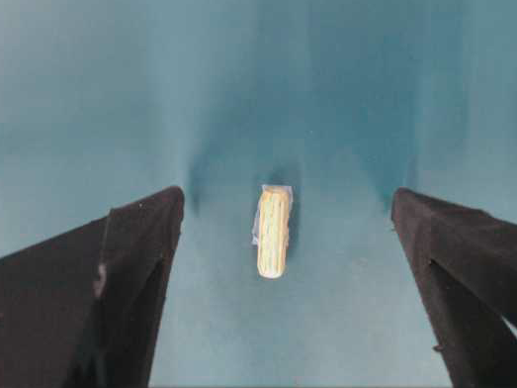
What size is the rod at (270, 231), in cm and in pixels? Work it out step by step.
True size ≈ 2.2 cm
Edges: (266, 277), (276, 185)
Size in pixels = √((276 - 266)² + (277 - 185)²) = 93 px
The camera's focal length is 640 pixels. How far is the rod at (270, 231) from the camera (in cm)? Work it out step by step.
Depth = focal length · true size / size in pixels = 640 · 2.2 / 93 = 15.1 cm
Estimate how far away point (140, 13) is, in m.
0.15
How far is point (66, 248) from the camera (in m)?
0.10
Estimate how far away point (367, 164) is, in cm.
15.6
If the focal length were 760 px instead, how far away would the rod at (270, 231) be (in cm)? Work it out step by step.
Depth = focal length · true size / size in pixels = 760 · 2.2 / 93 = 18.0 cm
